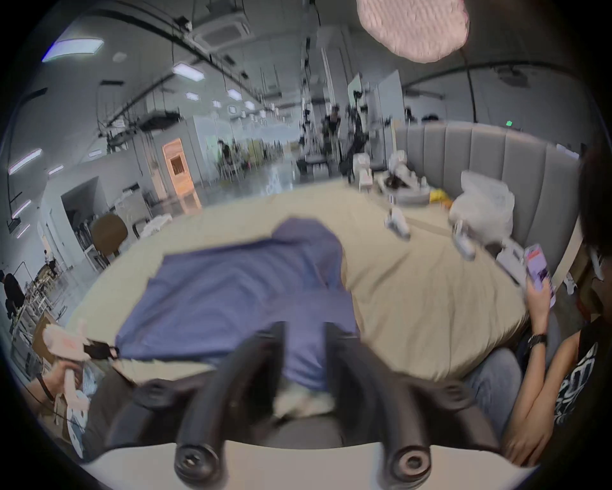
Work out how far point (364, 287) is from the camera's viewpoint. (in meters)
0.36 m
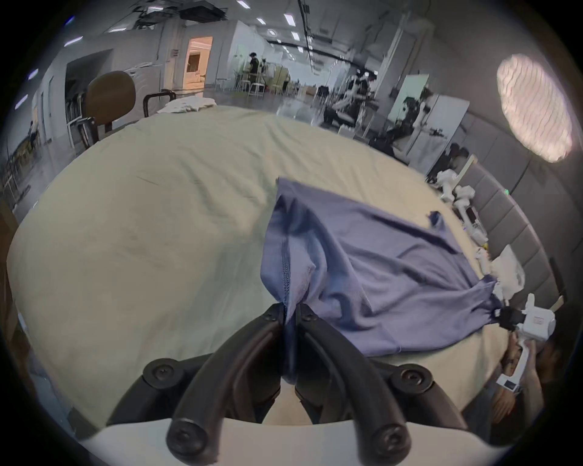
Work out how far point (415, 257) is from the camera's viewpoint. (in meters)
0.28 m
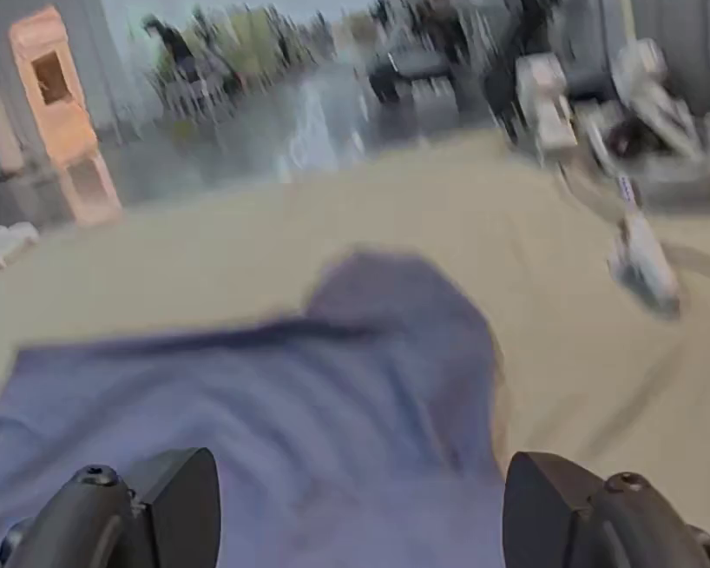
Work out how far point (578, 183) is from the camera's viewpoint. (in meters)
0.77 m
